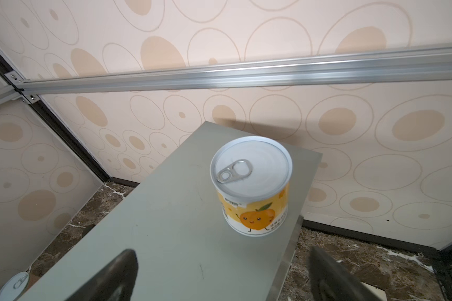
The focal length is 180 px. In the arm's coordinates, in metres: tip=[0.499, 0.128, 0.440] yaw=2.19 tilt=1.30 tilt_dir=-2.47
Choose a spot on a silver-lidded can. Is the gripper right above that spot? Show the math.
Silver-lidded can: at (251, 165)
Where the gripper would land: (237, 296)
Gap right in the image: about 0.026 m
Gap up in the image: about 0.081 m
Image right, in the arm's axes = (cos(yaw), sin(yaw)) = (cos(2.19), sin(2.19)) = (-0.580, 0.814)
Image up, in the arm's axes = (-sin(yaw), cos(yaw)) = (-0.814, -0.580)
Move = gap right * image right + gap up * image up = 0.026 * (-0.580, 0.814) + 0.081 * (-0.814, -0.580) = (-0.081, -0.026) m
Target = tip + move = (0.499, 0.128) + (-0.081, -0.026) = (0.418, 0.102) m
Length of the move = sqrt((-0.081)^2 + (-0.026)^2) = 0.085 m
Lined up (within 0.02 m)? 0.085 >= 0.02, so no
